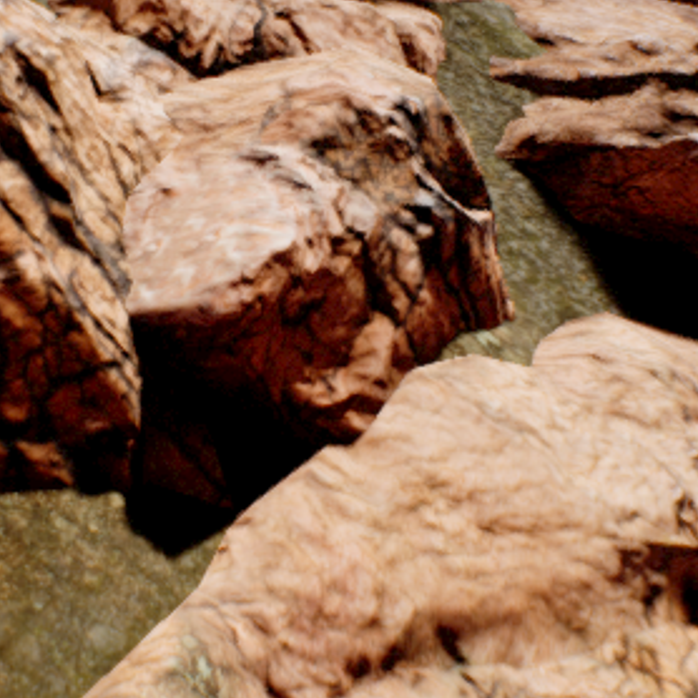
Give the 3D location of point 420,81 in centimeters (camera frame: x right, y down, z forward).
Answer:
(248, -946, 2737)

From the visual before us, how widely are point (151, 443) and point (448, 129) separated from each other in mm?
14902

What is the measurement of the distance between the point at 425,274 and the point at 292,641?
1051 centimetres

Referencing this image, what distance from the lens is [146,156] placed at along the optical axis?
76.5 feet

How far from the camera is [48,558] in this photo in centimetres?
1682

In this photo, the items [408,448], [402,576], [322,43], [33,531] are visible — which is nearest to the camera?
[33,531]

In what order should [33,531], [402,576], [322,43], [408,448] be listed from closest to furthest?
[33,531] < [402,576] < [408,448] < [322,43]

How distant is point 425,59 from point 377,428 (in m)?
23.5

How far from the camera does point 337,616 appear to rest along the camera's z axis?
1835cm

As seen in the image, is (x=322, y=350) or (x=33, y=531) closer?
(x=33, y=531)

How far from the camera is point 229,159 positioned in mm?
23293

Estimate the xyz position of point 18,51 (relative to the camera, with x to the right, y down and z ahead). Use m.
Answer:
(-8.34, -7.48, 18.52)

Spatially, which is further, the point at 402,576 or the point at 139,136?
the point at 139,136

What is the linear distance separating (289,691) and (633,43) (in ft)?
133

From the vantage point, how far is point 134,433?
18.6 meters

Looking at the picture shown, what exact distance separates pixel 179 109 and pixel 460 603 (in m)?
16.8

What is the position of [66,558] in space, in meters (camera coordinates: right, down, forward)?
(-5.86, 4.15, 17.02)

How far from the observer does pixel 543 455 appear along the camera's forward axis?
73.2 feet

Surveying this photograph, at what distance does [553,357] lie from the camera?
27.6 meters

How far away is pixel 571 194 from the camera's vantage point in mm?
36655

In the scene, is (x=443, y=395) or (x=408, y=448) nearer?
(x=408, y=448)

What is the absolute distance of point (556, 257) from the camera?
34033 mm

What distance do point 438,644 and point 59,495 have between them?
8.69 metres
